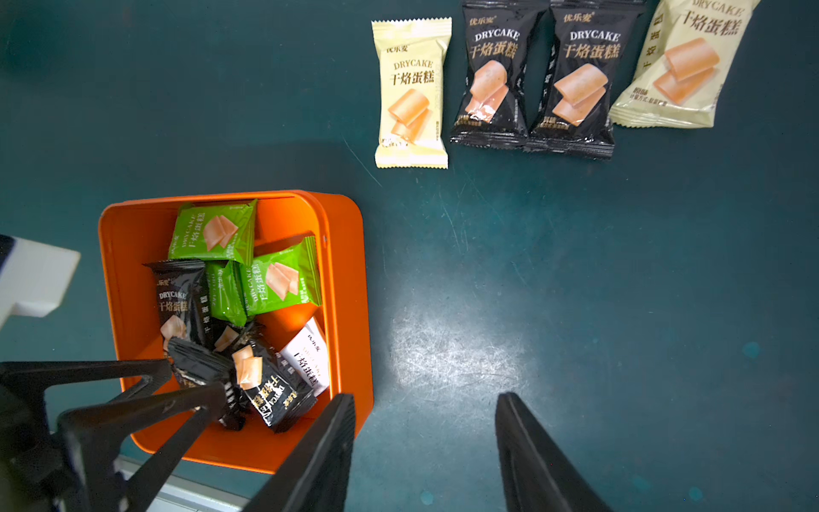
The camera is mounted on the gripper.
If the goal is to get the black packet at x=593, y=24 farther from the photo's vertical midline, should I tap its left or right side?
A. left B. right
A.
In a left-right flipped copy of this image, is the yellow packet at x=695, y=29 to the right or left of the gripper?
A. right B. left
B.
